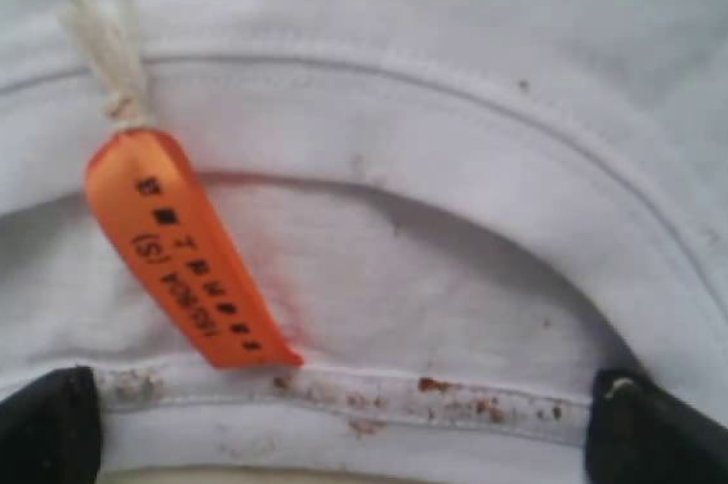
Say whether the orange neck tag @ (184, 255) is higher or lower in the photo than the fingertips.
The orange neck tag @ (184, 255) is higher in the photo.

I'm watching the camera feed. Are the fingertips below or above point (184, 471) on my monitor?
In the camera image, the fingertips are above point (184, 471).

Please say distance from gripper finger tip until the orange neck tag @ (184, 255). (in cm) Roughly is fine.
The gap is 5 cm.

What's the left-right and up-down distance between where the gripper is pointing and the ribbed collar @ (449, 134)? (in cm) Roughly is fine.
Translate 1 cm to the right and 6 cm up.

